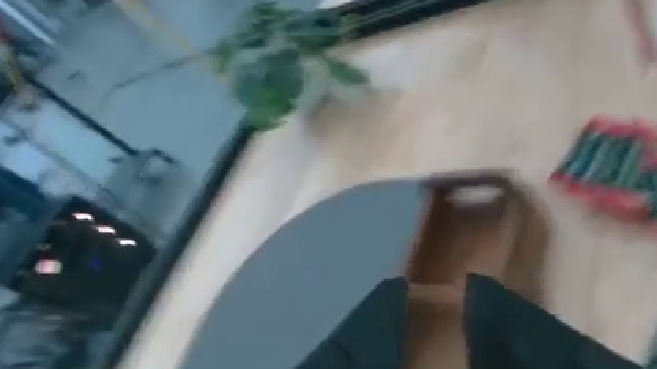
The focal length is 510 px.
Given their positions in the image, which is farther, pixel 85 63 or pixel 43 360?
pixel 85 63

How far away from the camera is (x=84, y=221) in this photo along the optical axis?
2.358m

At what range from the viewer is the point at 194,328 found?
21.35 inches

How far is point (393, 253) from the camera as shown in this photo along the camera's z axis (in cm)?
43.0

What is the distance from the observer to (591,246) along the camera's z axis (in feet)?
1.041

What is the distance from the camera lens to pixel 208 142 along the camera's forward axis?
2.843 m

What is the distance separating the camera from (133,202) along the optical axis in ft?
9.702

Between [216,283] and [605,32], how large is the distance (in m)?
0.458

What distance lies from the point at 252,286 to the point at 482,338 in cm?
45.6

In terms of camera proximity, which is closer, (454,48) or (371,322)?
(371,322)

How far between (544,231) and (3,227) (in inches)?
98.79

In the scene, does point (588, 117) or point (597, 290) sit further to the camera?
point (588, 117)

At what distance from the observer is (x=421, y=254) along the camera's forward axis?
0.347 metres

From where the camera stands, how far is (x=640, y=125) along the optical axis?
1.059ft

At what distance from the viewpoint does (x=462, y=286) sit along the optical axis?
12.80 inches

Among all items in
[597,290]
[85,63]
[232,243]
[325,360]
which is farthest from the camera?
[85,63]

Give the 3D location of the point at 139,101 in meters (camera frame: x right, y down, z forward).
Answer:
(-1.424, -0.626, 4.068)

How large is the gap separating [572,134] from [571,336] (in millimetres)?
351

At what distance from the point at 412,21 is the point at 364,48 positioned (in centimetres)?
7.3

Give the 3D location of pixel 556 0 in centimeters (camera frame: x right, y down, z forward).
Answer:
(22.9, -18.4, 49.3)

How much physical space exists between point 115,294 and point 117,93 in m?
2.591

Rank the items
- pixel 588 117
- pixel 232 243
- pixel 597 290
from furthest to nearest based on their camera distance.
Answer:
pixel 232 243, pixel 588 117, pixel 597 290

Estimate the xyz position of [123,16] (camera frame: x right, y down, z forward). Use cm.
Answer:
(-181.3, -149.7, 480.6)
